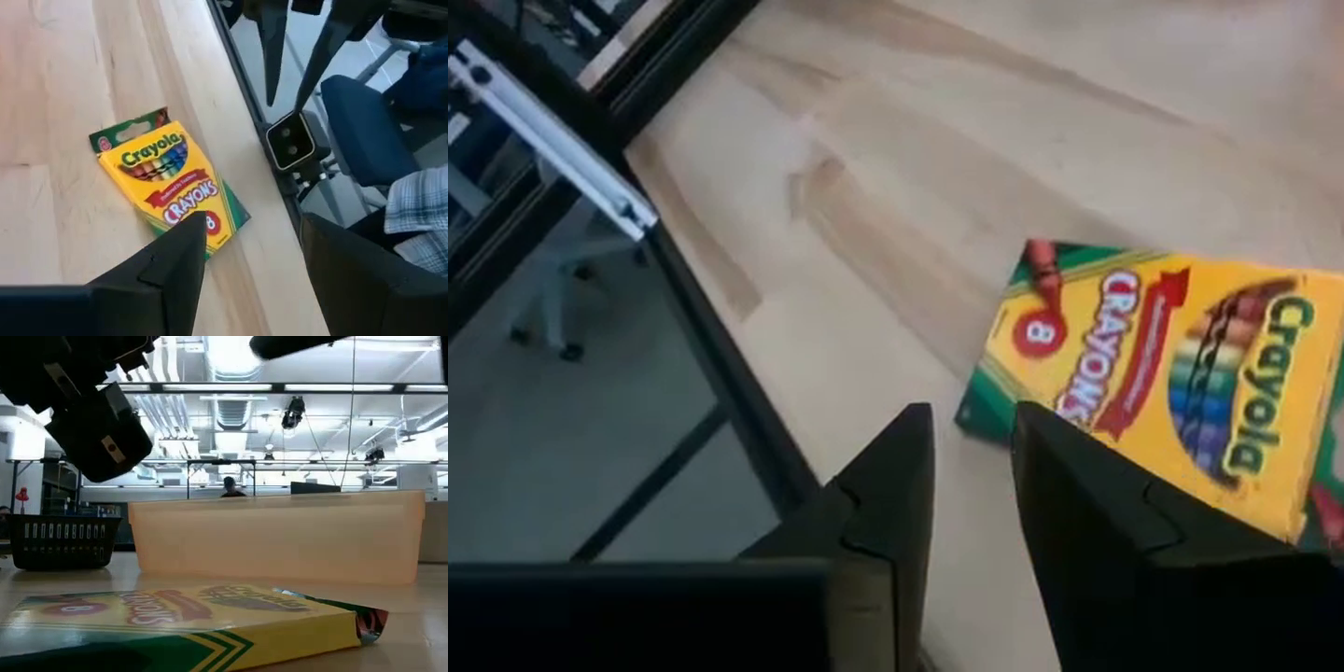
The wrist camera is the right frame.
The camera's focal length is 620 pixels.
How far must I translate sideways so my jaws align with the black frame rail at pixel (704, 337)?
0.118 m to the left
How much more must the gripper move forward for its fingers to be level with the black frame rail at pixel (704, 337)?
Roughly 0.181 m
